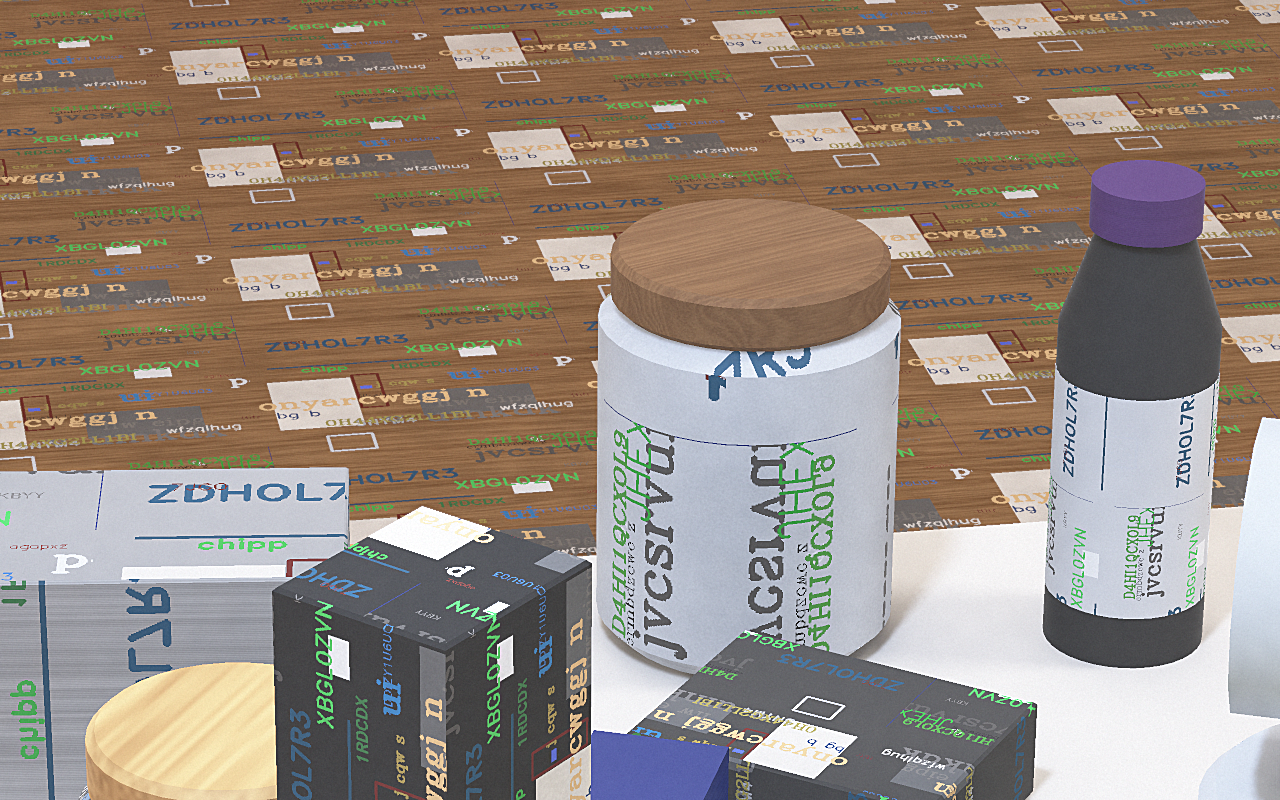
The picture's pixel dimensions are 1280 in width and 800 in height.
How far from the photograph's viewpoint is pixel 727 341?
1.207 meters

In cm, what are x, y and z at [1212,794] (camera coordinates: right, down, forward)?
(13.9, 9.6, 112.4)

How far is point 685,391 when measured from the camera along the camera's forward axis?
1.213 m

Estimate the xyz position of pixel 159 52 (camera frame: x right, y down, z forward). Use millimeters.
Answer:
(-371, -269, 3586)

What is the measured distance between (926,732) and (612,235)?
209.5cm

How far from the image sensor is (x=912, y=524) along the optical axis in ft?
9.278

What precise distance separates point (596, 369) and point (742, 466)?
182.1 cm

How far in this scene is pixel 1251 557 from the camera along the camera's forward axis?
1.073 metres

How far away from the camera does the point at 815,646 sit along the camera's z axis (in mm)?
1245

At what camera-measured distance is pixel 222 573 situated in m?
1.132

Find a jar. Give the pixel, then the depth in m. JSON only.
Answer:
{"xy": [746, 430], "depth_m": 1.214}

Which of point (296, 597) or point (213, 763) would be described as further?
point (213, 763)

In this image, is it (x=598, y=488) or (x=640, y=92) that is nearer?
(x=598, y=488)

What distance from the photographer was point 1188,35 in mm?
3645

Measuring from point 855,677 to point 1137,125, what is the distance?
230.5 cm

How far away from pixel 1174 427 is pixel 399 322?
6.233 feet

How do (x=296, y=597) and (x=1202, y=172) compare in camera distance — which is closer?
(x=296, y=597)

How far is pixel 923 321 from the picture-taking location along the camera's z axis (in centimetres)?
311.6
